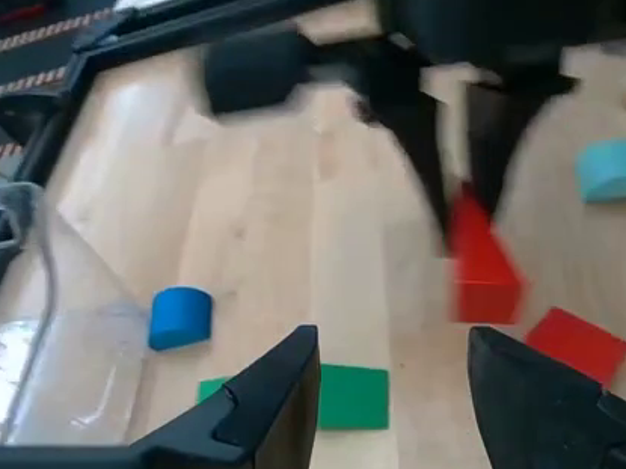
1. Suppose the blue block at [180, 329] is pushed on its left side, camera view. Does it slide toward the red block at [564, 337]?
yes
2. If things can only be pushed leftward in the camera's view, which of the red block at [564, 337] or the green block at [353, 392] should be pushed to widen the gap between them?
the green block
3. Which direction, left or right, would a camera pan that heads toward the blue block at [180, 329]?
left
